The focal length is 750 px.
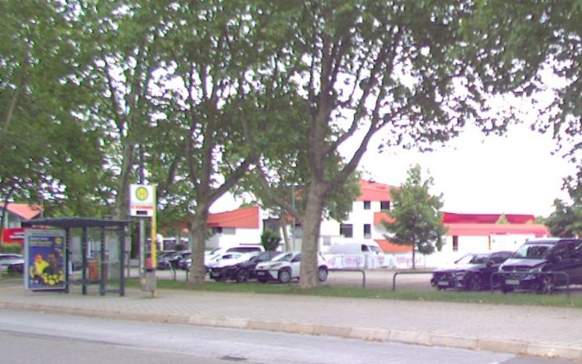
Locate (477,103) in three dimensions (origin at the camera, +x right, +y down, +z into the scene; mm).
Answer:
(7939, -3302, 31329)

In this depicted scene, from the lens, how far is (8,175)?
5427cm

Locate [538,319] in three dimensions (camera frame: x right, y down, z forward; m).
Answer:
(4.72, 2.55, 13.64)

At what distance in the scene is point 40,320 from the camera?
1891cm

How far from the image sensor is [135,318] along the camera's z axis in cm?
1875

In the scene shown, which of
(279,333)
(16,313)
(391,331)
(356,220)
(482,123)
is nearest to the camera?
(391,331)

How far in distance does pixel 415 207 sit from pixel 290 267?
16.2 m

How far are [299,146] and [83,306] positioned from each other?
506 inches

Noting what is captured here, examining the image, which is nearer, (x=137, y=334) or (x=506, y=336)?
(x=506, y=336)

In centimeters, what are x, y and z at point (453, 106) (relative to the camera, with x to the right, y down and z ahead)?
(702, -322, 3180)

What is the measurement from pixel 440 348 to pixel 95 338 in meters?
6.81

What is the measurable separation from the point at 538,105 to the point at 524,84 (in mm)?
945

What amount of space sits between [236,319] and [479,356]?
706 centimetres

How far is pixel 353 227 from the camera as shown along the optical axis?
77669 mm

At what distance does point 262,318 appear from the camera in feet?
52.6

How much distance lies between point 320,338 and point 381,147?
42.6ft

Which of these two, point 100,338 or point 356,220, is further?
point 356,220

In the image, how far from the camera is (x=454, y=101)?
103ft

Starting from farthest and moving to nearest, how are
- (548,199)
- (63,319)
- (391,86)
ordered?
(548,199) → (391,86) → (63,319)

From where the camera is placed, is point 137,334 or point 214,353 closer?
point 214,353

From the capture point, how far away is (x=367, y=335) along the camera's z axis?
1359cm

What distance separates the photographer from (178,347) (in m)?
13.3

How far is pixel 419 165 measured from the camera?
52.1 meters
